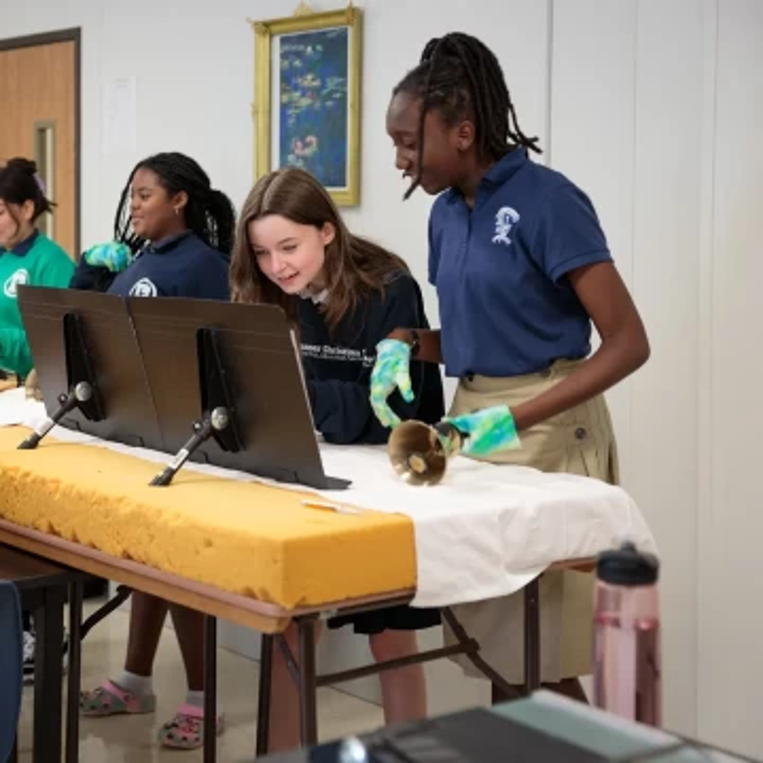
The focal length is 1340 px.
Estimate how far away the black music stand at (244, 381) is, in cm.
207.6
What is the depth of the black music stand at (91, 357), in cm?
239.6
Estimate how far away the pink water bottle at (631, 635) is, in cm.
103.8
